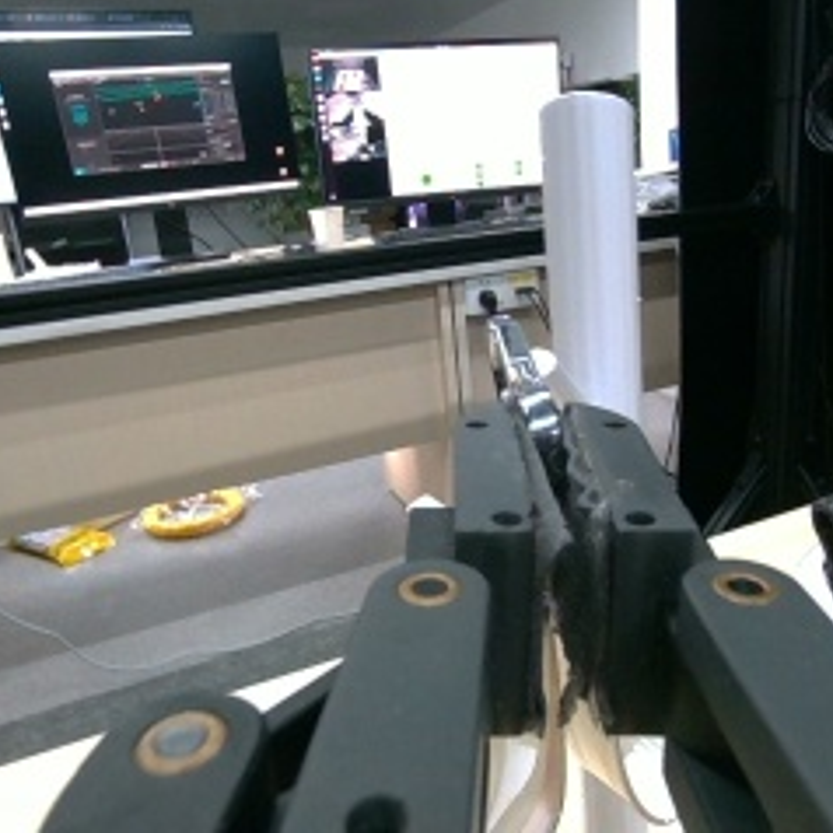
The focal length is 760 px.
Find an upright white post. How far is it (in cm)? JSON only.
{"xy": [593, 239], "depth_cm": 17.3}
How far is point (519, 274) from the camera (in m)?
1.704
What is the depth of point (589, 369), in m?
0.178
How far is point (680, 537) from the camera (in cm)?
7.8
